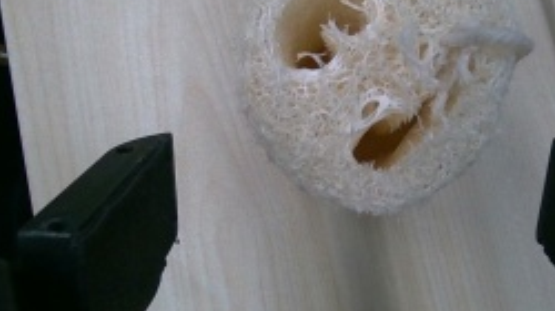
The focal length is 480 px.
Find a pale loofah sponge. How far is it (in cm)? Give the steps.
Position in the image: (387, 45)
Edge pixels: (254, 11), (493, 124)
Size in pixels = √((493 - 254)² + (124 - 11)²) = 264 px
Physical size ≈ 5.6 cm
Depth = focal length × physical size / size in pixels = 480 × 5.6 / 264 = 10.2 cm
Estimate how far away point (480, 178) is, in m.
0.176
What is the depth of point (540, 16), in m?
0.183
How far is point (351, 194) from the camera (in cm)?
10.4
